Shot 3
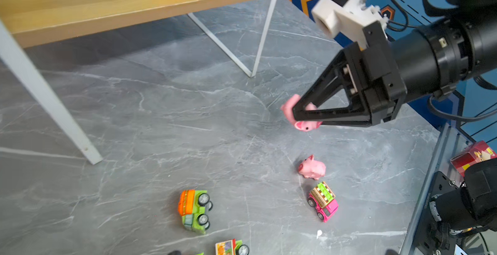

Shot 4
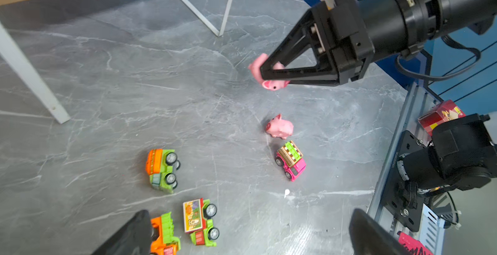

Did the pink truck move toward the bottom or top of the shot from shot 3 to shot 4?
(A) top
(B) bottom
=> A
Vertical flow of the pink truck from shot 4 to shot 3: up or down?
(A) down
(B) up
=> A
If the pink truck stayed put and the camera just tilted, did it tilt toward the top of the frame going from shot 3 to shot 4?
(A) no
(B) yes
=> A
